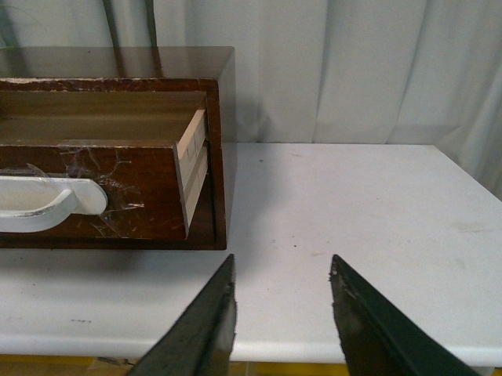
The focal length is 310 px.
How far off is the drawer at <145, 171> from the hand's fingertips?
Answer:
roughly 13 cm
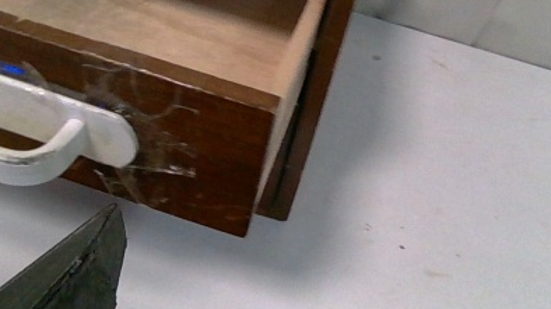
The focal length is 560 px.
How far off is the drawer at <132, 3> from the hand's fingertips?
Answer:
roughly 29 cm
